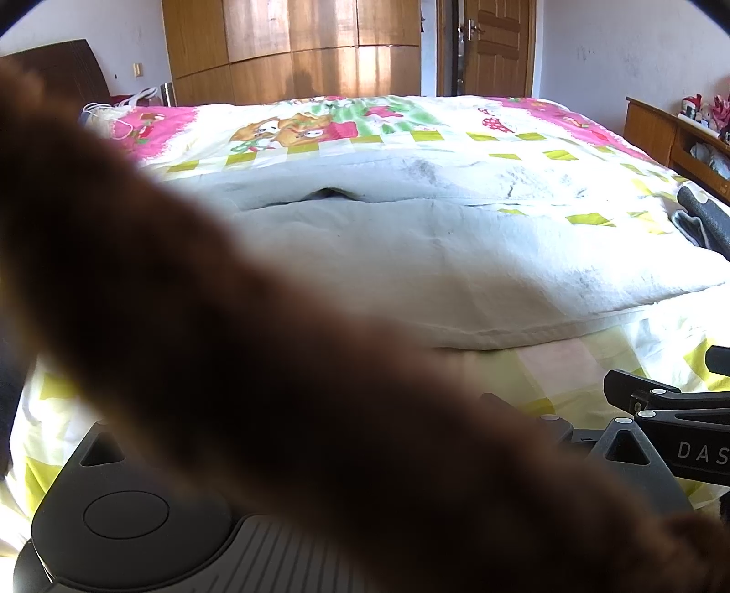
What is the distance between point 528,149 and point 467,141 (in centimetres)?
11.5

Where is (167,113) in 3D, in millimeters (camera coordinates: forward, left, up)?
(913, 723, 727)

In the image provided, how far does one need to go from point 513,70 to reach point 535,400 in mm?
3141

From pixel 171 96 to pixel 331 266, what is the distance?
175.3 centimetres

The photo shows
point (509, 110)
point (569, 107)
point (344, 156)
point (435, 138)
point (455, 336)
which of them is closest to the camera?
point (455, 336)

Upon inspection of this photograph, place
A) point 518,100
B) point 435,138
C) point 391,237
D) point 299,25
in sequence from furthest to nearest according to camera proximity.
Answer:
1. point 299,25
2. point 518,100
3. point 435,138
4. point 391,237

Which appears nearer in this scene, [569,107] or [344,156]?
[344,156]

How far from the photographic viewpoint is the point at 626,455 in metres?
0.074

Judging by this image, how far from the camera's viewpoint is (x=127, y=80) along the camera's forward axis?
1.160m

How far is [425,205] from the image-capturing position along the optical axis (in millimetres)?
311

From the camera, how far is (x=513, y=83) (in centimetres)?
224.5

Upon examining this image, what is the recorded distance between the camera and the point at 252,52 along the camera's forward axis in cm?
161.6

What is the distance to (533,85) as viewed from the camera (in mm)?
2315

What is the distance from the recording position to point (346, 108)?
0.810m

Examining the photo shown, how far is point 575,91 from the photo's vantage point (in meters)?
1.866

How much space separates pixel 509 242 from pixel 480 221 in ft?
0.122

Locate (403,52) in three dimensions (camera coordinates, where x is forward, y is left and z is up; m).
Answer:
(1.742, -0.235, 1.728)

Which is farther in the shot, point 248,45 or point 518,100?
point 248,45

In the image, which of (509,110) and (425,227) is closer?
(425,227)

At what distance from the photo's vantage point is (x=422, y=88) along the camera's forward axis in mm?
2032

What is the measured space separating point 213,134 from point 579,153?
2.840 feet

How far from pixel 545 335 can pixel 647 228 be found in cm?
29.3

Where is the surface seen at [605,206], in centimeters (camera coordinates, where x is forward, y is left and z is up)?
(35.9, -31.9, 14.5)
